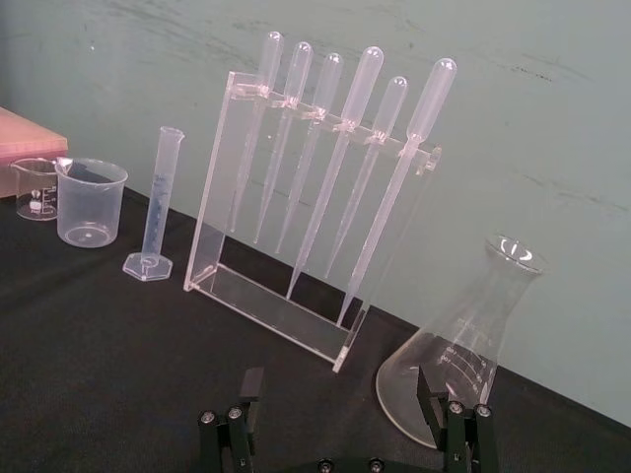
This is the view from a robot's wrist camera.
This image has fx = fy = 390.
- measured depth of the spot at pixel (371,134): 267 mm.
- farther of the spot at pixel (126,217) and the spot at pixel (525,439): The spot at pixel (126,217).
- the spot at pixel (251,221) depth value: 747 mm.
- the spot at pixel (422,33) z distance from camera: 544 mm.
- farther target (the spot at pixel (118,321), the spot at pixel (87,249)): The spot at pixel (87,249).
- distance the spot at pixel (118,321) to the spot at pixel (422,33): 527 mm.
